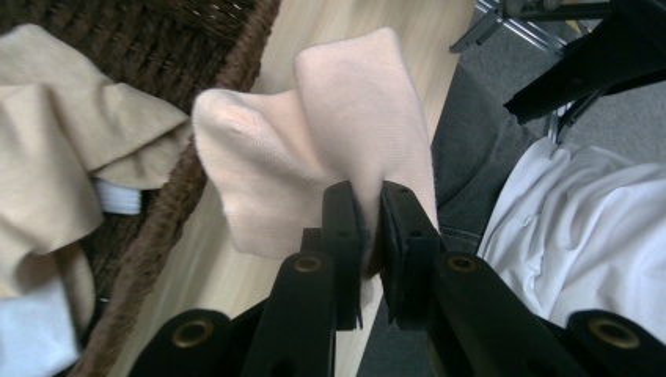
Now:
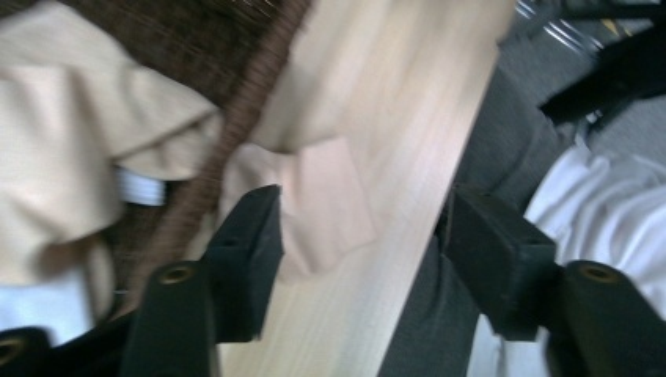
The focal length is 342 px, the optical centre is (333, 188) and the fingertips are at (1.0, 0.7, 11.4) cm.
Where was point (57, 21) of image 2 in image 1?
[30, 42]
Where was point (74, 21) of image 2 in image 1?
[47, 41]
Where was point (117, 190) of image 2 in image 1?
[96, 201]
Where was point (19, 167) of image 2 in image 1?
[0, 182]
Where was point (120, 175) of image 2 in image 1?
[99, 186]
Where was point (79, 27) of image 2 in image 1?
[52, 47]
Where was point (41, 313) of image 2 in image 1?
[27, 324]
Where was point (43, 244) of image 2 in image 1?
[26, 256]
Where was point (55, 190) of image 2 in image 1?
[35, 203]
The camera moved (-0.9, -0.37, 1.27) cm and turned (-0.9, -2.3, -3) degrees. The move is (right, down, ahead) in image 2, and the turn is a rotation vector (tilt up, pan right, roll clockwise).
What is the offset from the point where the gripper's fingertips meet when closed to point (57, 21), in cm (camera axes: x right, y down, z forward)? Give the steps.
Same point in image 1: (30, 42)
Lens distortion: small
With the camera's turn undone = (30, 42) rotated by (0.9, 2.3, 3) degrees = (60, 26)
Shift in y = 26 − 21 = 5 px, too small to triangulate
Depth ≈ 17.6 cm
Right of the camera = (x − centre x) × depth ÷ focal length = (57 − 333) × 17.6 ÷ 342 = -14.2 cm
Down from the camera = (y − centre y) × depth ÷ focal length = (21 − 188) × 17.6 ÷ 342 = -8.6 cm
Offset = (right, down, depth) − fingertips = (-14.2, -8.6, 17.6) − (1.0, 0.7, 11.4) = (-15.2, -9.3, 6.2) cm
If I closed now, would that point be between the fingertips? no
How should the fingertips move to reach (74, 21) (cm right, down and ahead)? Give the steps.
Same point in image 1: (47, 41)
Lens distortion: small
With the camera's turn undone = (47, 41) rotated by (0.9, 2.3, 3) degrees = (76, 25)
Shift in y = 25 − 21 = 4 px, too small to triangulate
Depth ≈ 17.8 cm
Right of the camera ≈ -13.6 cm
Down from the camera ≈ -8.8 cm
Offset = (right, down, depth) − fingertips = (-13.6, -8.8, 17.8) − (1.0, 0.7, 11.4) = (-14.6, -9.5, 6.4) cm
If I closed now, would that point be between the fingertips? no
